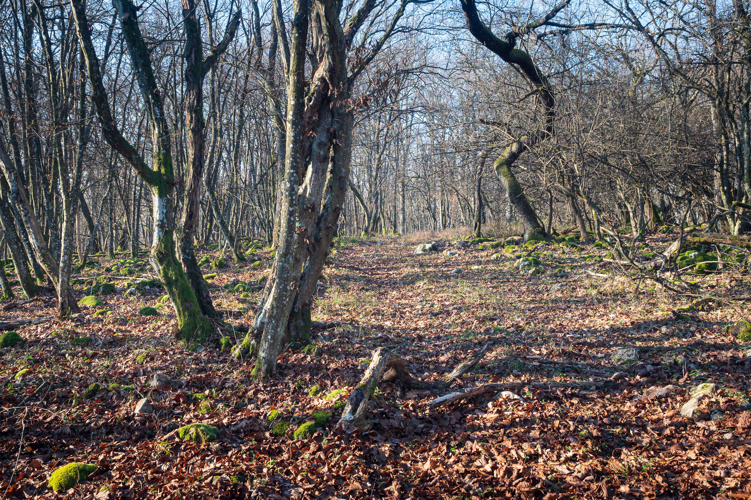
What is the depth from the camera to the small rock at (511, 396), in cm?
448.0
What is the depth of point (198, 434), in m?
3.88
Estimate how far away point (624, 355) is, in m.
5.22
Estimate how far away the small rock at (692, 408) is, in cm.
389.6
